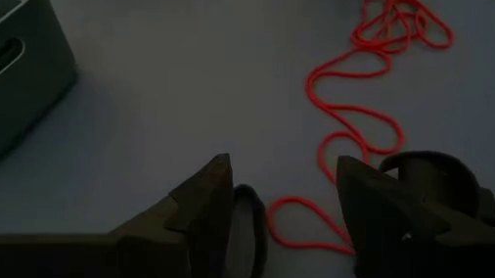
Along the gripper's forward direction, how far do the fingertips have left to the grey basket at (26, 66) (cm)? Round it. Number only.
11
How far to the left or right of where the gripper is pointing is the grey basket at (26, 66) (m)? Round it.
left: 0.16
